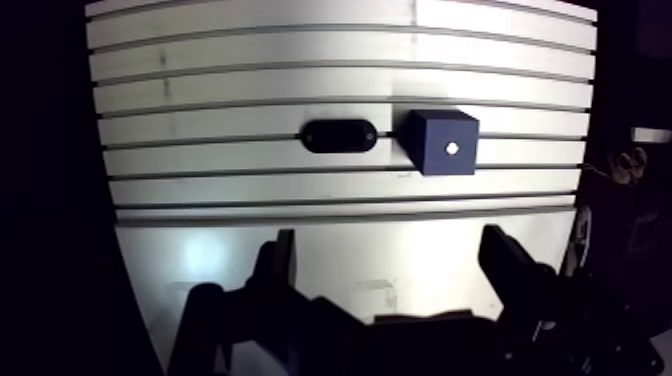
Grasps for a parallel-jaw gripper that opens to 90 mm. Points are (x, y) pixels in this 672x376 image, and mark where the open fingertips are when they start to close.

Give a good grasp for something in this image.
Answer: [[338, 112], [341, 156]]

